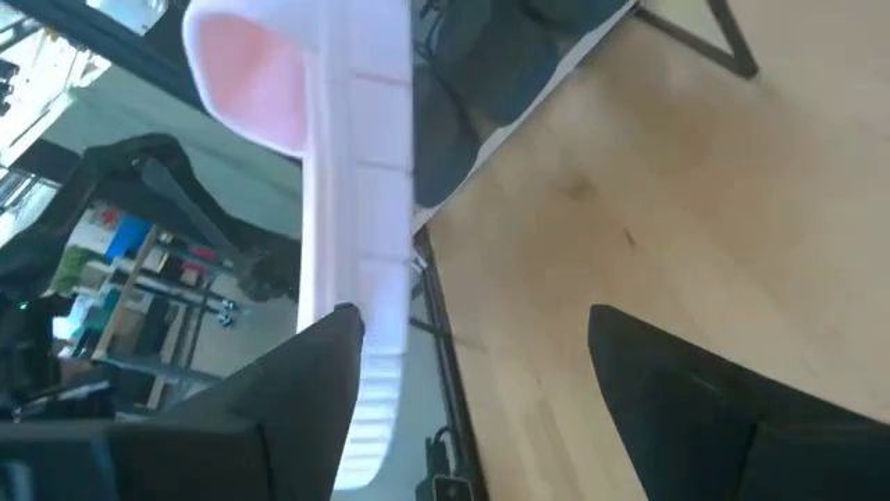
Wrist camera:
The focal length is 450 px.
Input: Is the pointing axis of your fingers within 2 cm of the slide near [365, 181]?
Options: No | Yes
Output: No
